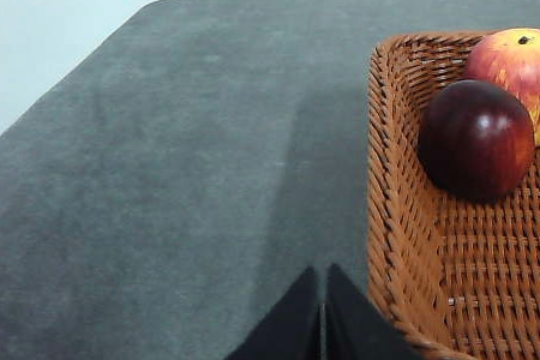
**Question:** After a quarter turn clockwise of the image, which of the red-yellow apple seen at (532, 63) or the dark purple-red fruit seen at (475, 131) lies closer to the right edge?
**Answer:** the red-yellow apple

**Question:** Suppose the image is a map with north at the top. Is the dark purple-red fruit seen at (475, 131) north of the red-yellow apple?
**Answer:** no

